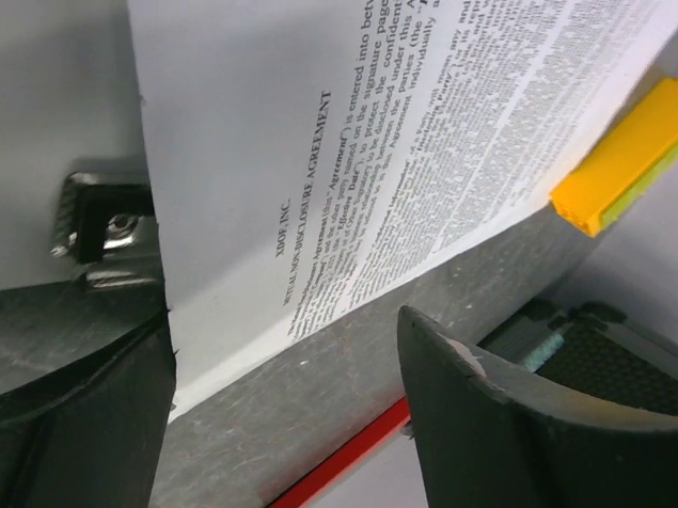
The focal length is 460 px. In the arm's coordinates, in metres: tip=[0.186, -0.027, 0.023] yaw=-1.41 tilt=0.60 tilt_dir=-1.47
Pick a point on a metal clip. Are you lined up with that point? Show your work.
Metal clip: at (106, 226)
Spot straight below the gripper: (256, 279)
Offset right in the image ≈ -0.037 m
Offset up in the image ≈ 0.053 m
Image right, in the arm's axes = (cos(yaw), sin(yaw)) = (cos(-1.41), sin(-1.41)) = (0.160, -0.987)
Image up, in the arm's axes = (-sin(yaw), cos(yaw)) = (0.987, 0.160)
Move = offset right × image right + offset up × image up = -0.037 × (0.160, -0.987) + 0.053 × (0.987, 0.160) = (0.046, 0.045) m
New position = tip + move = (0.186, -0.027) + (0.046, 0.045) = (0.232, 0.018) m
Distance to move = √(0.046² + 0.045²) = 0.064 m
Lined up (within 0.02 m)? 0.064 ≥ 0.02, so no
